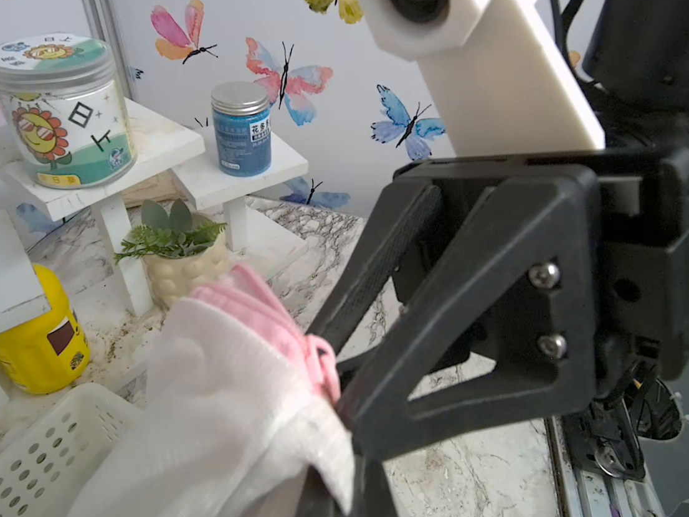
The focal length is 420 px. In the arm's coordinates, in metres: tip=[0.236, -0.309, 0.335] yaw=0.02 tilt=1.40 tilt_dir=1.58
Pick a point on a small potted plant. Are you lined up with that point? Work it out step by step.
Small potted plant: pixel (179, 243)
Going straight down, the gripper lands at: (340, 479)
Gap right in the image ≈ -0.175 m
Gap up in the image ≈ 0.340 m
Image right, in the arm's axes = (cos(yaw), sin(yaw)) = (cos(0.02), sin(0.02)) = (1.000, 0.020)
Image up, in the arm's axes = (-sin(yaw), cos(yaw)) = (-0.020, 1.000)
Move = gap right × image right + gap up × image up = -0.175 × (1.000, 0.020) + 0.340 × (-0.020, 1.000) = (-0.182, 0.337) m
New position = tip + move = (0.236, -0.309) + (-0.182, 0.337) = (0.054, 0.028) m
Distance to move = √((-0.182)² + 0.337²) = 0.383 m
Lined up (within 0.02 m)? 0.383 ≥ 0.02, so no
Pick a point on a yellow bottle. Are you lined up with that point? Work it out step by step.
Yellow bottle: pixel (41, 352)
Going straight down, the gripper lands at: (340, 479)
Gap right in the image ≈ -0.275 m
Gap up in the image ≈ 0.217 m
Image right, in the arm's axes = (cos(yaw), sin(yaw)) = (cos(0.02), sin(0.02)) = (1.000, 0.020)
Image up, in the arm's axes = (-sin(yaw), cos(yaw)) = (-0.020, 1.000)
Move = gap right × image right + gap up × image up = -0.275 × (1.000, 0.020) + 0.217 × (-0.020, 1.000) = (-0.279, 0.211) m
New position = tip + move = (0.236, -0.309) + (-0.279, 0.211) = (-0.043, -0.098) m
Distance to move = √((-0.279)² + 0.211²) = 0.350 m
Lined up (within 0.02 m)? 0.350 ≥ 0.02, so no
